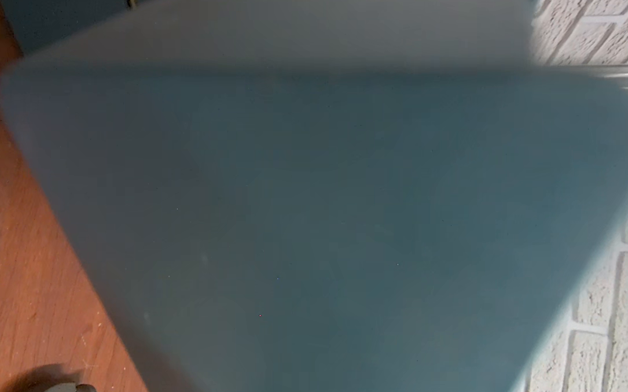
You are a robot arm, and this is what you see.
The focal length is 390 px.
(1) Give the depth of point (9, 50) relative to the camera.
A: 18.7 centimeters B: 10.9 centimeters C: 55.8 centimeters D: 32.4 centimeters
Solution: A
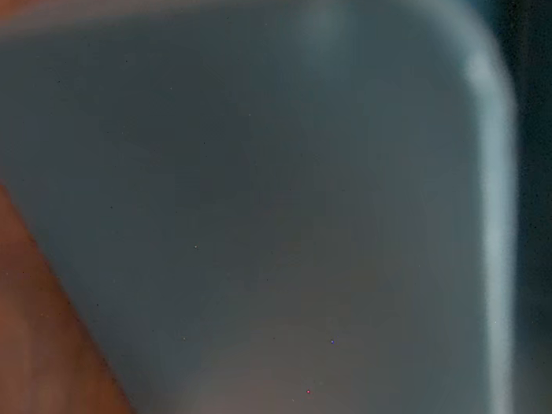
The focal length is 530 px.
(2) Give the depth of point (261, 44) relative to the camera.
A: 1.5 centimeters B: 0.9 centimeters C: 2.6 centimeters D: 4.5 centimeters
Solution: D
